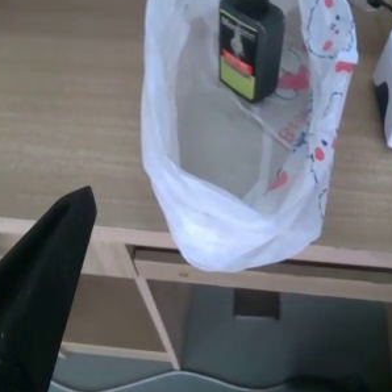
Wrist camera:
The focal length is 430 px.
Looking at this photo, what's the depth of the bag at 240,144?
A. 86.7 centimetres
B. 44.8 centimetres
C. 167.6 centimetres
B.
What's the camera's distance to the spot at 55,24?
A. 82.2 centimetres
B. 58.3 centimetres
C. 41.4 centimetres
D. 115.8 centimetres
B.
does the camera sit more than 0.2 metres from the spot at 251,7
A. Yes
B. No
A.
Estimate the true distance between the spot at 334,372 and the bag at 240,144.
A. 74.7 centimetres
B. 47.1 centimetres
A.
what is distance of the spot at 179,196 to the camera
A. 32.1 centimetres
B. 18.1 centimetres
A.
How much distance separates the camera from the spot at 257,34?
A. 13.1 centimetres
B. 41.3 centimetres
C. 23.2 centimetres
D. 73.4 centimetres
B.
